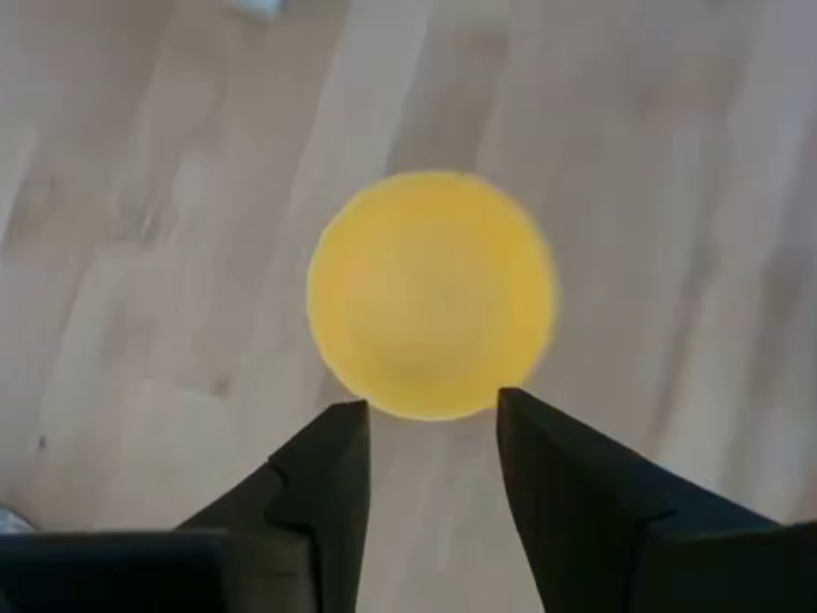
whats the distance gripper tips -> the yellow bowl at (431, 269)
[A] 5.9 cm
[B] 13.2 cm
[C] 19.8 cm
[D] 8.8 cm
[C]
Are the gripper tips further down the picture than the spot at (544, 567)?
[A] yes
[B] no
[B]
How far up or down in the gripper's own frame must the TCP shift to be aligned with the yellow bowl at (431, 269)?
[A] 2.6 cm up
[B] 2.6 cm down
[B]
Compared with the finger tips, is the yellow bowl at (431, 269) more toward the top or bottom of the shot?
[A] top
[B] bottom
[A]
